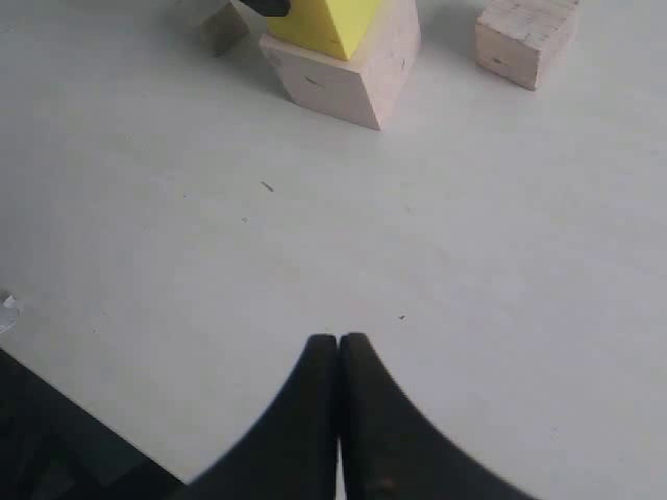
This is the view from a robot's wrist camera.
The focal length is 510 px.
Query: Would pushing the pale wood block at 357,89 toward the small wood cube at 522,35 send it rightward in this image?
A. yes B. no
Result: A.
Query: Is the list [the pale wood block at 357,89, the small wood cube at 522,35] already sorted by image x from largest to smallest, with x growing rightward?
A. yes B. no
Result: B.
